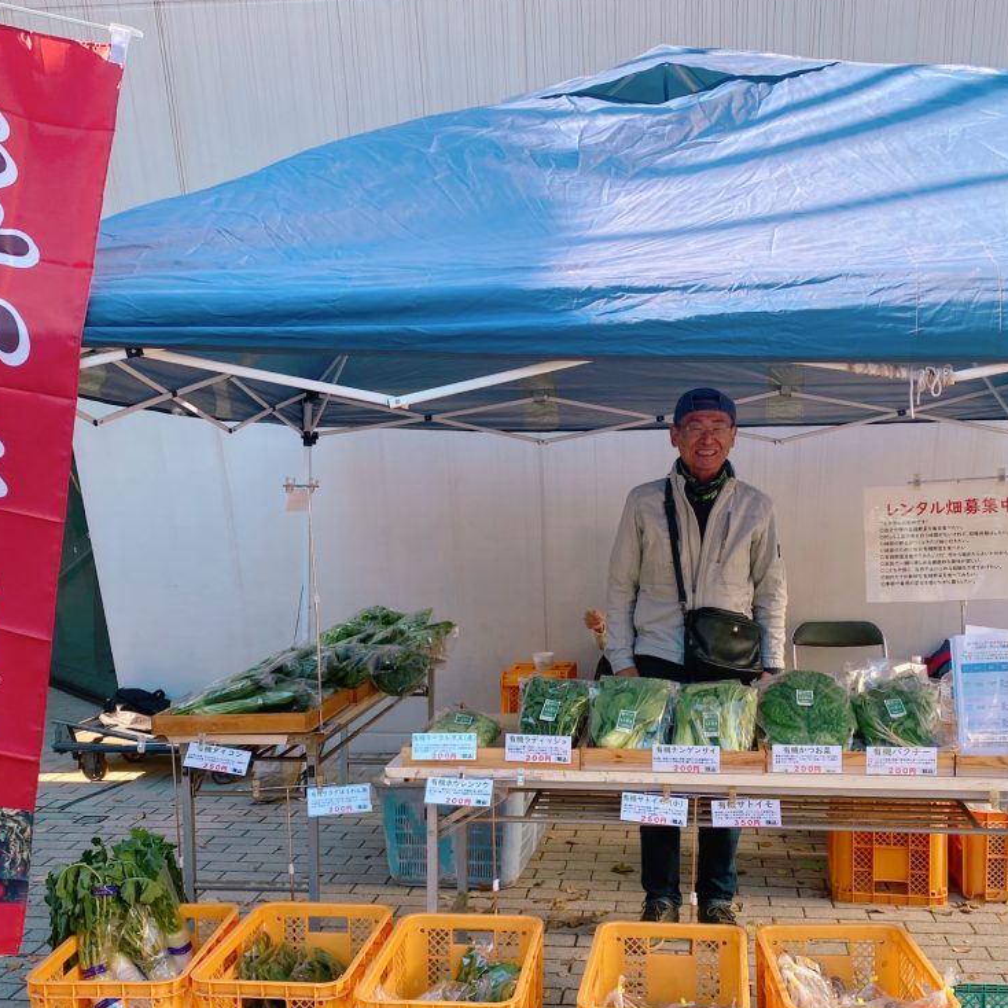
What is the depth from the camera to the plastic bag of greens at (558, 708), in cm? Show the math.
Opposite edges: (519, 708), (589, 708)
Real size across the view ≈ 25.3 cm
Size in the image = 589 − 519 = 70 px
Focal length ≈ 1030 px
Distance = focal length × real size / size in the image = 1030 × 25.3 / 70 = 372.3 cm
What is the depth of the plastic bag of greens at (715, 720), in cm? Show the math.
Opposite edges: (673, 716), (756, 716)
Real size across the view ≈ 28.8 cm
Size in the image = 756 − 673 = 83 px
Distance = focal length × real size / size in the image = 1030 × 28.8 / 83 = 357.4 cm
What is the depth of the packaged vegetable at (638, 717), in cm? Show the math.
Opposite edges: (589, 712), (672, 712)
Real size across the view ≈ 29.2 cm
Size in the image = 672 − 589 = 83 px
Distance = focal length × real size / size in the image = 1030 × 29.2 / 83 = 362.4 cm
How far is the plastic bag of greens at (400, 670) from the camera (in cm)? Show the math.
Opposite edges: (369, 670), (429, 670)
Real size across the view ≈ 28.8 cm
Size in the image = 429 − 369 = 60 px
Distance = focal length × real size / size in the image = 1030 × 28.8 / 60 = 494.4 cm
